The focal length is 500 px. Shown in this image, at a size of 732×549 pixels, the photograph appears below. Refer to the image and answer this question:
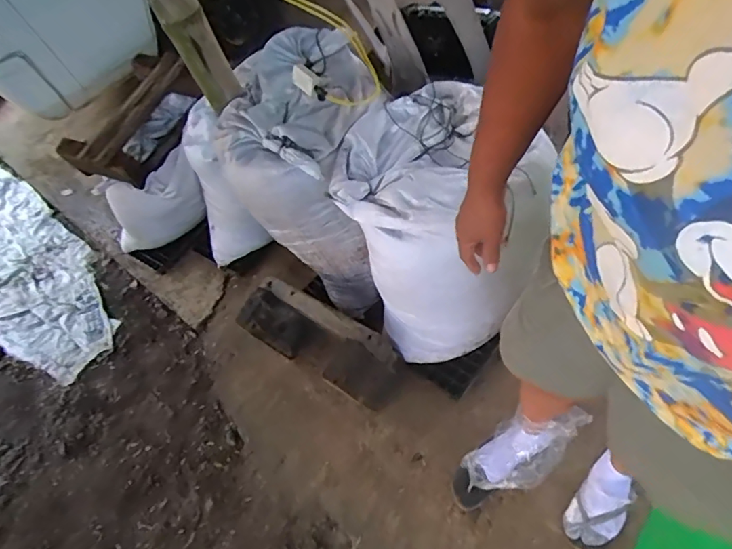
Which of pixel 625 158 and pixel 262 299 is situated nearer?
pixel 625 158

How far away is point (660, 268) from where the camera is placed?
0.912ft

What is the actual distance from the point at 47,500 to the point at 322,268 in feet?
3.352

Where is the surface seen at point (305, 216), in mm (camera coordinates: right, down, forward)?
(-137, -131, 1126)

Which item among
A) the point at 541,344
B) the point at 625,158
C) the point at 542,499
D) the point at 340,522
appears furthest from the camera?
the point at 340,522

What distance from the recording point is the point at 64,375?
1.657 metres

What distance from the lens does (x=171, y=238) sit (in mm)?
1821

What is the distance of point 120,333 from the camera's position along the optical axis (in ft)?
5.630

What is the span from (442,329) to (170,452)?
0.915 metres

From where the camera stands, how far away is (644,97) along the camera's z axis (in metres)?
0.221

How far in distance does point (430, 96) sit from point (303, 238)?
0.440 metres

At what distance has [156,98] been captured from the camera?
4.772ft

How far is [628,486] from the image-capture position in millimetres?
1027

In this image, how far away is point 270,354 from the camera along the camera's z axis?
1.460 metres

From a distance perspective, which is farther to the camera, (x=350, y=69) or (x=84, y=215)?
(x=84, y=215)

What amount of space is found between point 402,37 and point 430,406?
89.2cm

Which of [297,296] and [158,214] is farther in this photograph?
[158,214]

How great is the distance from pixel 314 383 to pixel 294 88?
30.09 inches

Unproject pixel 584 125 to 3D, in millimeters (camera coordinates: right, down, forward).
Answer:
(114, -78, 260)

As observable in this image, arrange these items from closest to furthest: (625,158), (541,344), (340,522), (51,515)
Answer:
(625,158) < (541,344) < (340,522) < (51,515)

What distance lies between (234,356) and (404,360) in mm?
599

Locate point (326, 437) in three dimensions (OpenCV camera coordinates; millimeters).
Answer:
(-104, 429, 1314)

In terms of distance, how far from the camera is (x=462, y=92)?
1.077 m
